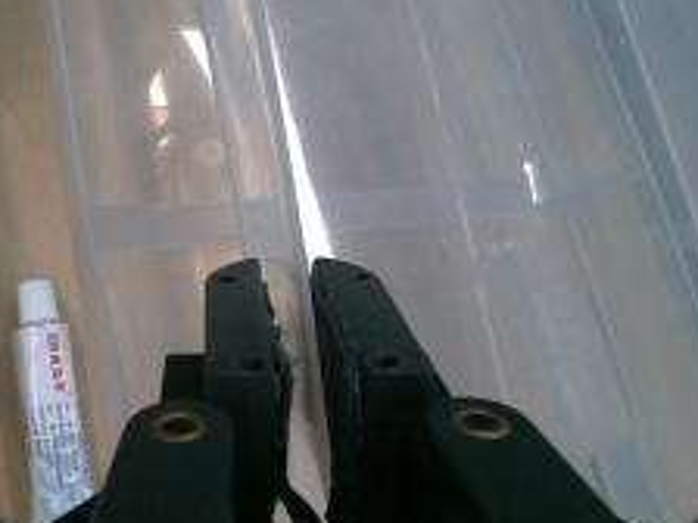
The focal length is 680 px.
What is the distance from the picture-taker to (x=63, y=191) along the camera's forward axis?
0.271 metres

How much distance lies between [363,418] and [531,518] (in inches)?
0.93

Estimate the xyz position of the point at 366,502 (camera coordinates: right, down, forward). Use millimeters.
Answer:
(2, 28, 79)

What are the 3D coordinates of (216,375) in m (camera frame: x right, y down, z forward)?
(-0.015, 0.013, 0.076)

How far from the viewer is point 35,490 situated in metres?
0.219

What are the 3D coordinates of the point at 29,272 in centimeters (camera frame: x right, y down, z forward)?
(-12.7, 0.4, 25.4)

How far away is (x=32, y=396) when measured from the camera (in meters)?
0.223

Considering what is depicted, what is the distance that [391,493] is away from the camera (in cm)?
7.9

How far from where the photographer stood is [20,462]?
23.1 centimetres

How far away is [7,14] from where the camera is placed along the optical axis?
0.933 ft

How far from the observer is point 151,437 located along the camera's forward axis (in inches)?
2.60

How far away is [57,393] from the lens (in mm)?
225

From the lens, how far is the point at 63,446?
22.2cm
